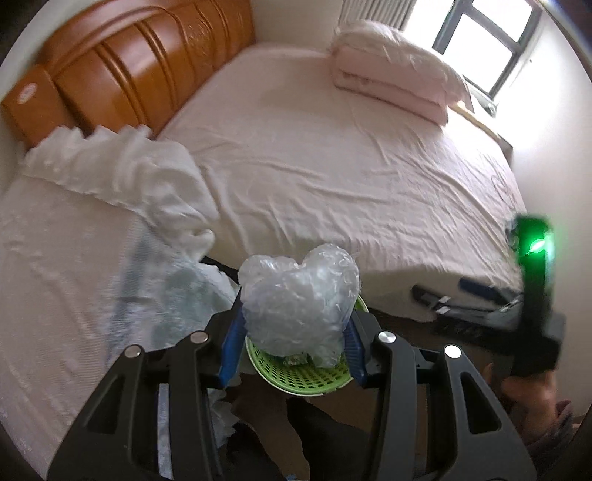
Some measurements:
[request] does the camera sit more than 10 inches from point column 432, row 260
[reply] yep
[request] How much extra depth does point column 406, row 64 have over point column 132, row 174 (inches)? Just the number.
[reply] 18.9
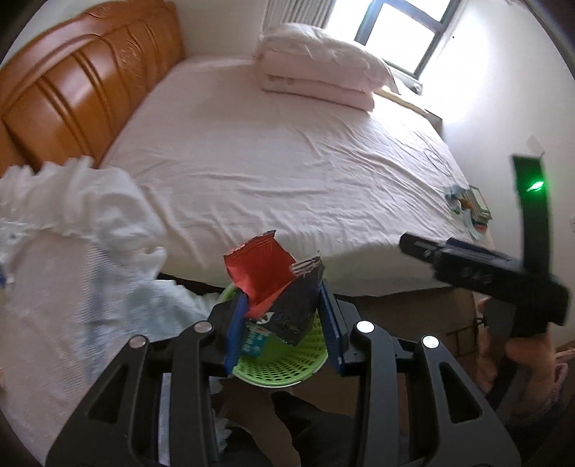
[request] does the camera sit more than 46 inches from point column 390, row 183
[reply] nope
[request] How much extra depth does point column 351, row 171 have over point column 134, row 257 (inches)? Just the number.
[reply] 21.0
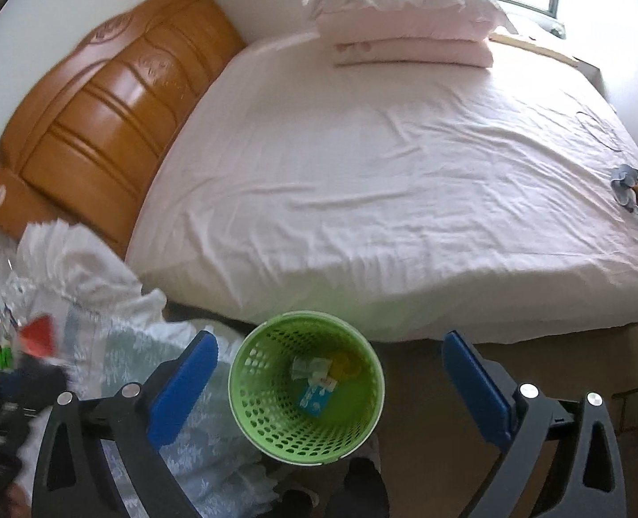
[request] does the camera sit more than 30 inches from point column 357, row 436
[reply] nope
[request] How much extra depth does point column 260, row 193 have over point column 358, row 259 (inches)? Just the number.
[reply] 5.3
